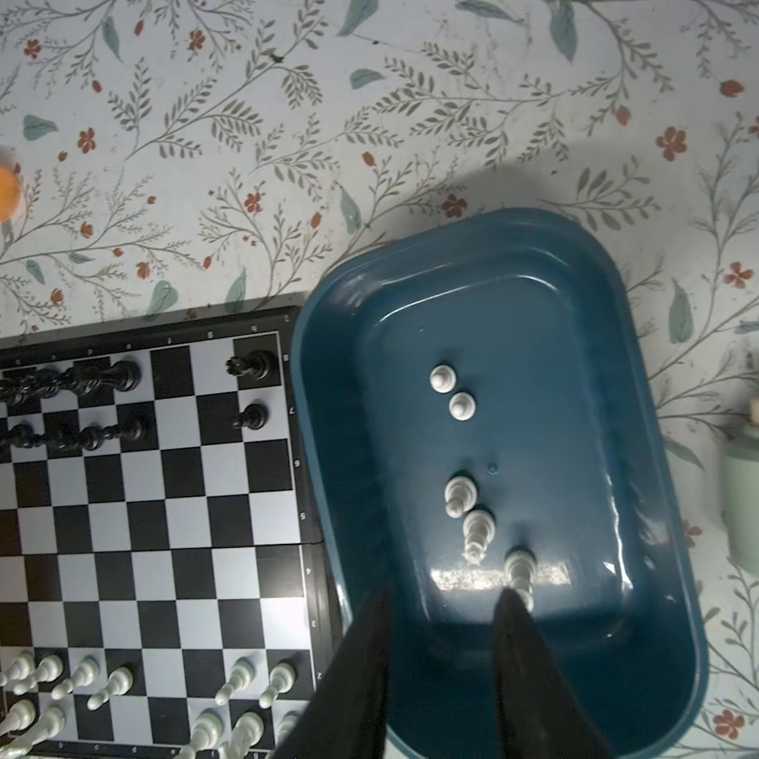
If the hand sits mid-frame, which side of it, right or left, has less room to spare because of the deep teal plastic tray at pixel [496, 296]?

Right

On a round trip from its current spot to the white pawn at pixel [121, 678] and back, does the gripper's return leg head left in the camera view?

No

